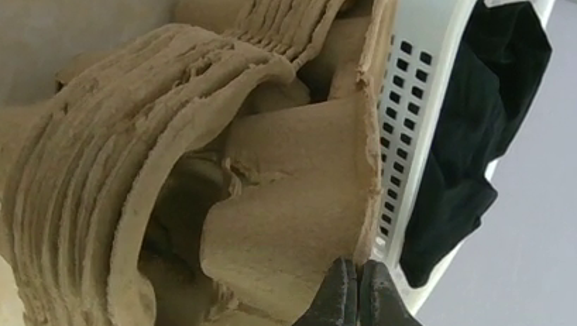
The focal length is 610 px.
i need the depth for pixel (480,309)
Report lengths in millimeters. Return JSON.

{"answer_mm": 790}

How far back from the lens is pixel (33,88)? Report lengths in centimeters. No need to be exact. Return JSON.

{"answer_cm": 24}

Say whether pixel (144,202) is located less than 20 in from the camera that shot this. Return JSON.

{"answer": true}

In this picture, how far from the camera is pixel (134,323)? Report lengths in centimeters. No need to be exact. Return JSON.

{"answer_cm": 17}

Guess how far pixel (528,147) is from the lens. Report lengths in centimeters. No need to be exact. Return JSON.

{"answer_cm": 75}

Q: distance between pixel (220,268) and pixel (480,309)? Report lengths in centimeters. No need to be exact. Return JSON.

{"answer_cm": 70}

